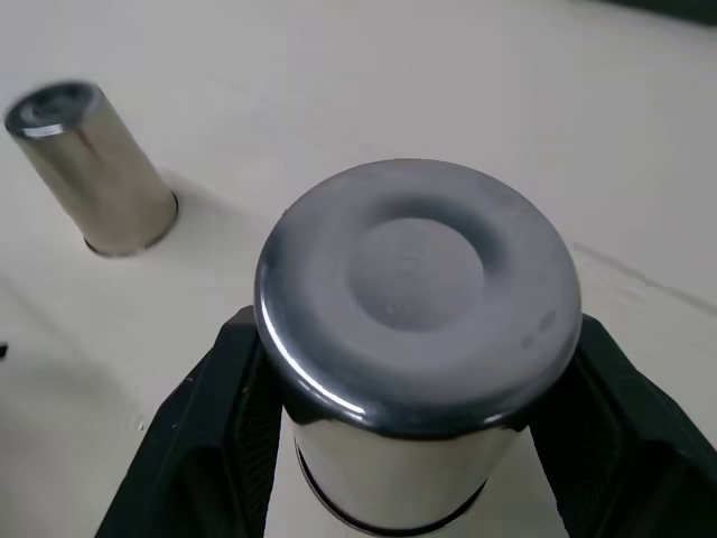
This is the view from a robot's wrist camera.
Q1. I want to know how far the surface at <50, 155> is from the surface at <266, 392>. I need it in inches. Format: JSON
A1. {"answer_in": 7.1}

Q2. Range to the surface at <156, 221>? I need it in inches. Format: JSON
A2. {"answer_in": 9.0}

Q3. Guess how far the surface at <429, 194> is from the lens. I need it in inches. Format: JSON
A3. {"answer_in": 2.9}

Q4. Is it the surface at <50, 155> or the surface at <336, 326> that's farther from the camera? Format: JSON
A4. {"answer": "surface at <50, 155>"}

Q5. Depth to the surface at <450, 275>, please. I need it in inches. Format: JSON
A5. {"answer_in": 2.7}

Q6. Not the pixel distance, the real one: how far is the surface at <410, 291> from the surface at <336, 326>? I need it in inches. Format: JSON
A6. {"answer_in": 0.5}

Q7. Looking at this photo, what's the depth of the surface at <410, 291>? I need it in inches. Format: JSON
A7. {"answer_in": 2.6}

